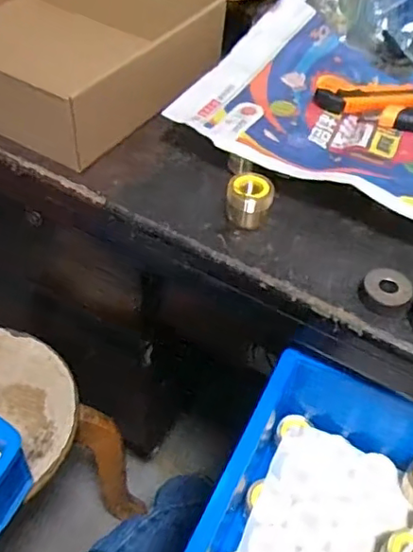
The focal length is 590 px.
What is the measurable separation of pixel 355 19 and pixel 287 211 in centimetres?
36.1

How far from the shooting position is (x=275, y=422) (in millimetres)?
570

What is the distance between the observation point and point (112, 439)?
33.77 inches

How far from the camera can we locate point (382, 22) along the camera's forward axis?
0.776 m

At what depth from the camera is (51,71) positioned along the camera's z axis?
0.890 metres

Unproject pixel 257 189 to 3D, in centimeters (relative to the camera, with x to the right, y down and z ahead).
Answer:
(4.6, -7.6, 52.7)

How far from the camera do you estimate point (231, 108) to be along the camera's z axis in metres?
0.607

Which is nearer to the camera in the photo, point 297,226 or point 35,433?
point 297,226

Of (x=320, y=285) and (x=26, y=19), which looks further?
(x=26, y=19)

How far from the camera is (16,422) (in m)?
0.752

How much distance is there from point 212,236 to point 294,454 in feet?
0.736

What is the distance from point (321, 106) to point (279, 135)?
71mm

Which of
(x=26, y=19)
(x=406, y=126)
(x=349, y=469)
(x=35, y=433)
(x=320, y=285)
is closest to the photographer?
(x=320, y=285)

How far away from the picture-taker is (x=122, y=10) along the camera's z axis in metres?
0.932

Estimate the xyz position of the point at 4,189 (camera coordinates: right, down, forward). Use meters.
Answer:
(-0.311, -0.132, 0.913)

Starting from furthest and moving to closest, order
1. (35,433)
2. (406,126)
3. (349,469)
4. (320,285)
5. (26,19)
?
1. (26,19)
2. (35,433)
3. (406,126)
4. (349,469)
5. (320,285)

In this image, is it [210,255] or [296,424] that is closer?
[210,255]

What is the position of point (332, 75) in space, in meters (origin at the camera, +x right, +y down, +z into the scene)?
(0.140, -0.222, 0.663)

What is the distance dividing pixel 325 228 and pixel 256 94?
181mm

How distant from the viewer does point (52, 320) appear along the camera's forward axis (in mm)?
990

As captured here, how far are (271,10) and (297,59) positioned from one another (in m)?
0.061

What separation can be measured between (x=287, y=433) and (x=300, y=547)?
4.24 inches

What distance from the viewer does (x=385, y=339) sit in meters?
0.465
